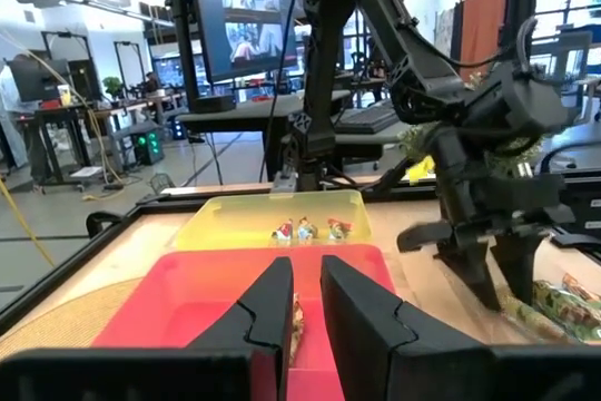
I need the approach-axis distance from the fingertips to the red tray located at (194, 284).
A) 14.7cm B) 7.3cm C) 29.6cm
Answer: C)
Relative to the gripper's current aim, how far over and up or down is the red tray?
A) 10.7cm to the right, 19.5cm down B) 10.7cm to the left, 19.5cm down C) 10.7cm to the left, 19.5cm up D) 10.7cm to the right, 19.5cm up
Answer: B)
